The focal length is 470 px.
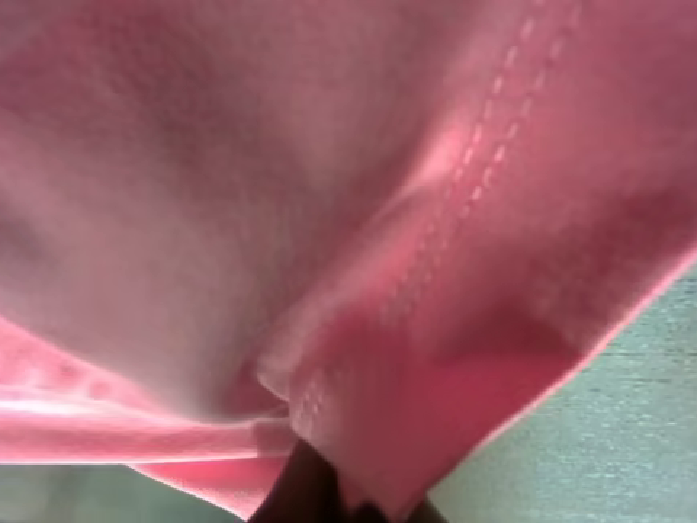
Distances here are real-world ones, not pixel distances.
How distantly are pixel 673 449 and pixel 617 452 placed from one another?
12mm

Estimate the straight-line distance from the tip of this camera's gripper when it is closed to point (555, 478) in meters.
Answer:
0.084

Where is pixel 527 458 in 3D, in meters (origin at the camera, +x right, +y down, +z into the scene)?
(0.049, 0.054, 0.129)

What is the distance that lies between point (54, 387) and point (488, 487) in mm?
129

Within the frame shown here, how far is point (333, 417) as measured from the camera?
0.084 meters

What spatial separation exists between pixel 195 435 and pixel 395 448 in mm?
55

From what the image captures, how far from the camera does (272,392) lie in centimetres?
9.7

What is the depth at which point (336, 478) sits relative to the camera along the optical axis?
6.6cm

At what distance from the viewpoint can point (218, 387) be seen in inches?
3.80

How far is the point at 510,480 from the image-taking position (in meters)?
0.146

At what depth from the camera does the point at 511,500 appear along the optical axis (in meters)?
0.163

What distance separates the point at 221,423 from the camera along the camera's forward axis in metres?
0.104

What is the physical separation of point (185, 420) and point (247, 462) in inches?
0.72

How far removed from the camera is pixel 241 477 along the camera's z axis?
11.1 cm

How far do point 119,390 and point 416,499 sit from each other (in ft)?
0.229

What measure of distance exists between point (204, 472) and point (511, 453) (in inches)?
3.16

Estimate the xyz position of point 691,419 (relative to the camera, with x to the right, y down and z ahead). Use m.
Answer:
(0.076, 0.035, 0.104)

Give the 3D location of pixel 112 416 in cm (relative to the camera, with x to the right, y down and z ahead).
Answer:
(-5.3, 3.5, 10.5)

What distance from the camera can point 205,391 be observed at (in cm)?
9.7
